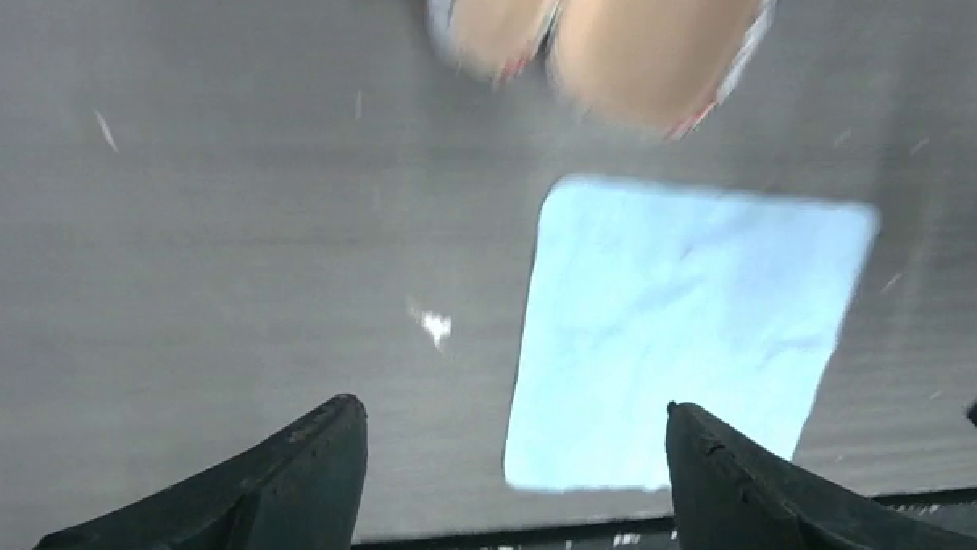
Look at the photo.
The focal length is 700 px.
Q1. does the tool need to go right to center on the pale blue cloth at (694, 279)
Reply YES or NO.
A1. YES

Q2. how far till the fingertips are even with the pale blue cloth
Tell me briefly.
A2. It's 0.108 m.

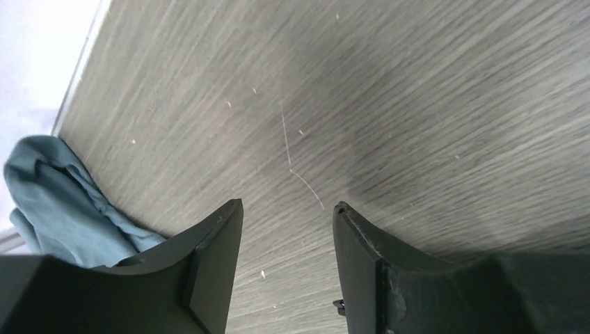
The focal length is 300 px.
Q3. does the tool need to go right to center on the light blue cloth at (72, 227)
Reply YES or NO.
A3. NO

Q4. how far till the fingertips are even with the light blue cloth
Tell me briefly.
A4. It's 0.054 m.

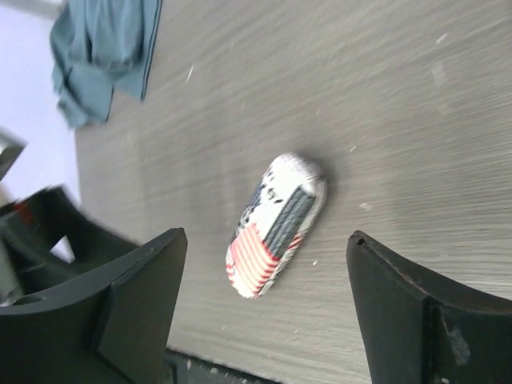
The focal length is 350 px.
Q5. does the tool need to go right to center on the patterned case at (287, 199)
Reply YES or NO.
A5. YES

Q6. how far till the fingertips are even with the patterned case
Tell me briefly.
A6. It's 0.107 m.

